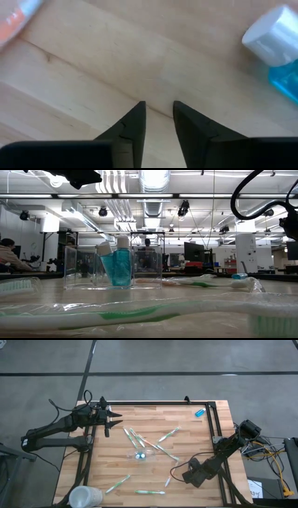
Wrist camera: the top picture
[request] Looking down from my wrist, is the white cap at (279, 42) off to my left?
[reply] Nope
